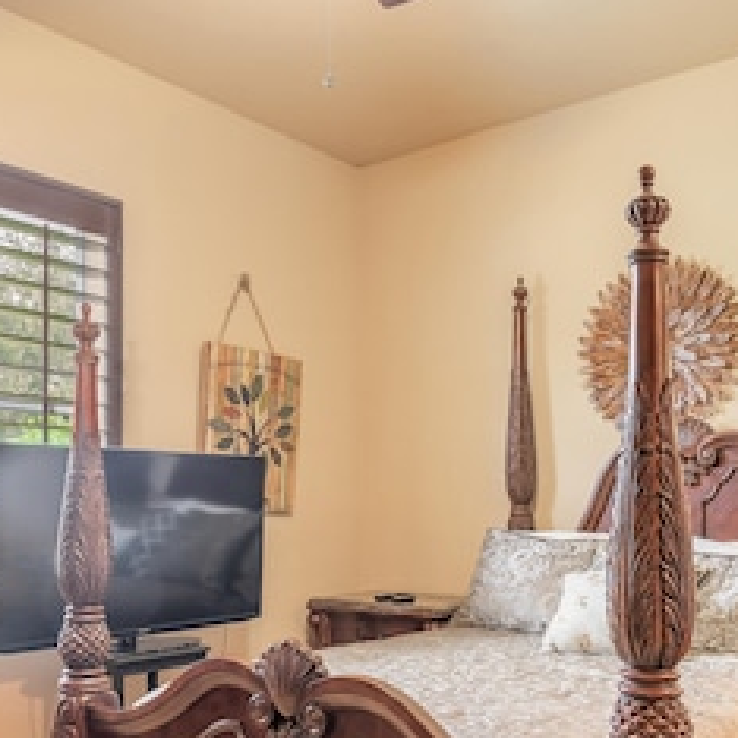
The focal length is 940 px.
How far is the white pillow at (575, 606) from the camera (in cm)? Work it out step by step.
Endpoints: (579, 571), (579, 655)
Physical size ~ 27.0 cm
Size in pixels = 655 - 571 = 84 px
Depth = focal length * physical size / size in pixels = 940 * 27.0 / 84 = 302.1 cm
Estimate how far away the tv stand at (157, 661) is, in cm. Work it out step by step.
Endpoints: (113, 690), (208, 646)
Physical size ~ 37.8 cm
Size in pixels = sqrt((208 - 113)**2 + (690 - 646)**2) = 105 px
Depth = focal length * physical size / size in pixels = 940 * 37.8 / 105 = 338.4 cm
